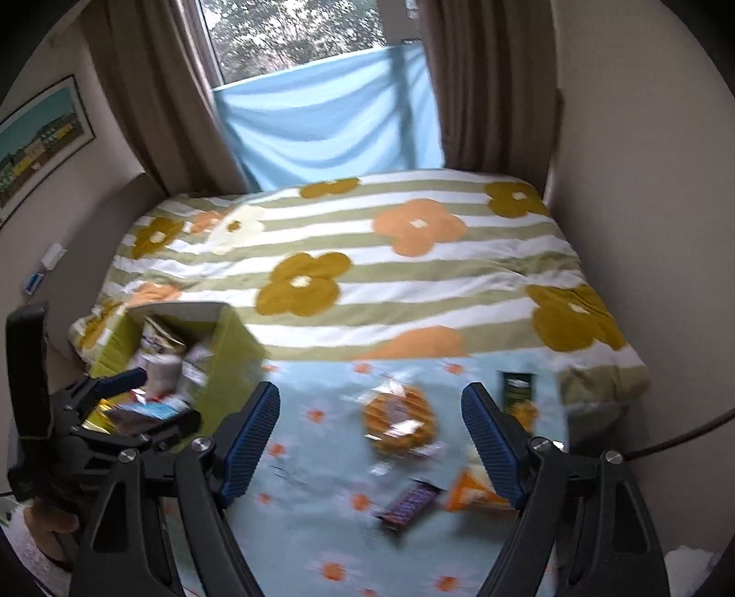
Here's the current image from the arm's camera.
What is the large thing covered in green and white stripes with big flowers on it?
a bed with a patterned cover
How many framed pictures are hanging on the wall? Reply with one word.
One
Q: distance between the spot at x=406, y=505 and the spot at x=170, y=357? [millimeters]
395 millimetres
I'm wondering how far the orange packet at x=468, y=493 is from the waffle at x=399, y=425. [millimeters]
114 millimetres
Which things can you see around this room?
There is a bed, a window with curtains, a framed picture, a table with packaged snacks, and a box of packets.
